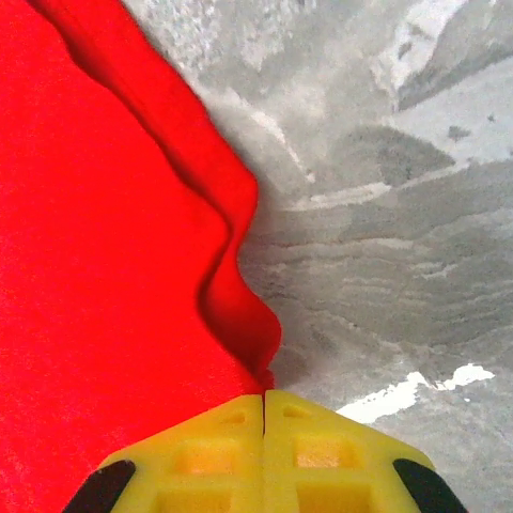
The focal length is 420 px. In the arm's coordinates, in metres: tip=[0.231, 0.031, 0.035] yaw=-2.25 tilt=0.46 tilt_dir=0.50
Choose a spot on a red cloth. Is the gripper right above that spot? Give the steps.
Red cloth: at (68, 255)
Where the gripper would land: (299, 364)
Gap right in the picture ≈ -0.076 m
Gap up in the picture ≈ 0.024 m
Picture right, in the arm's axes = (cos(yaw), sin(yaw)) = (cos(-2.25), sin(-2.25)) = (-0.628, -0.778)
Picture up, in the arm's axes = (-sin(yaw), cos(yaw)) = (0.778, -0.628)
Move = gap right × picture right + gap up × picture up = -0.076 × (-0.628, -0.778) + 0.024 × (0.778, -0.628) = (0.066, 0.044) m
Target = tip + move = (0.231, 0.031) + (0.066, 0.044) = (0.297, 0.075) m
Distance to move = √(0.066² + 0.044²) = 0.079 m
Lined up (within 0.02 m)? 0.079 ≥ 0.02, so no
